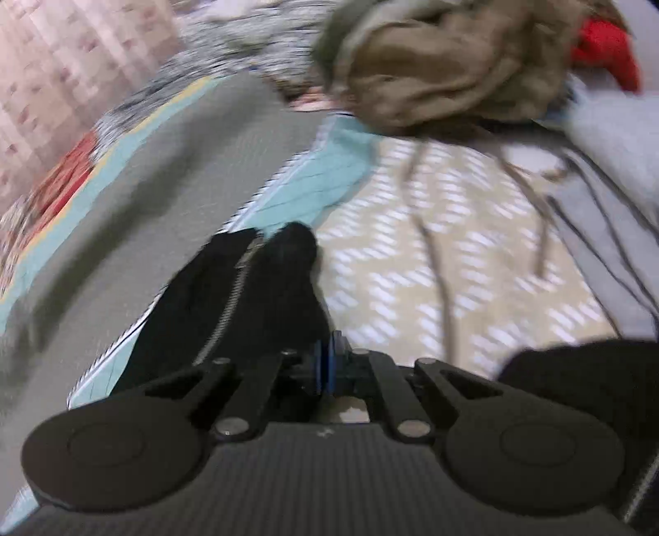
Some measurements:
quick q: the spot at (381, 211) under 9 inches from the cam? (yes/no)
yes
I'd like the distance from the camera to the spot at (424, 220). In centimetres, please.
17.0 centimetres
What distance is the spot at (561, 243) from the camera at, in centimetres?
13.0 centimetres
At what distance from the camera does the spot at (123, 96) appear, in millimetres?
808 millimetres
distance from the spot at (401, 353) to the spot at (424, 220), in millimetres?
80 millimetres
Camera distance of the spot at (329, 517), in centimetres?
3.4 centimetres
